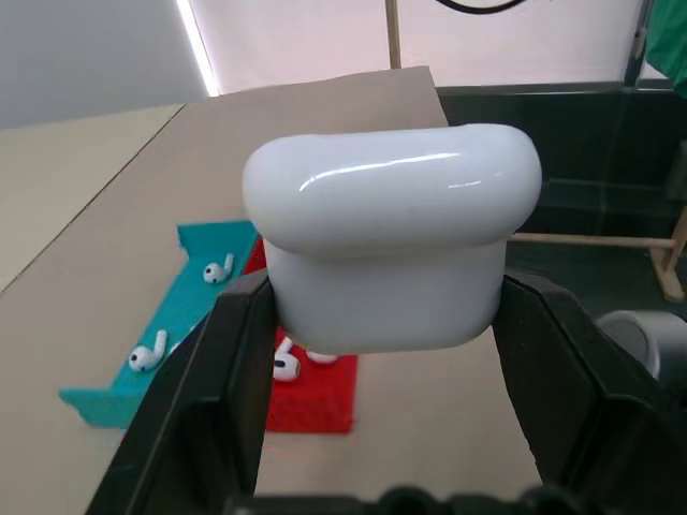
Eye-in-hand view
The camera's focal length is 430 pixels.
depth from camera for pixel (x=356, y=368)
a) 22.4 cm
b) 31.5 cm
a) 22.4 cm
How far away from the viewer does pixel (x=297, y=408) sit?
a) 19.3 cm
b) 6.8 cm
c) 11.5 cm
a) 19.3 cm
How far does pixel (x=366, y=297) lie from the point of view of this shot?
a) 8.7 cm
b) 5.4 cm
a) 8.7 cm
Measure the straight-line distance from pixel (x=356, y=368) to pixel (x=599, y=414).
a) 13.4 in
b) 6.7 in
b) 6.7 in
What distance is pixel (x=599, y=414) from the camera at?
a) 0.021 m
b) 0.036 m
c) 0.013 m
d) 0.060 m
d) 0.060 m
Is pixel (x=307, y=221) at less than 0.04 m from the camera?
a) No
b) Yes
a) No
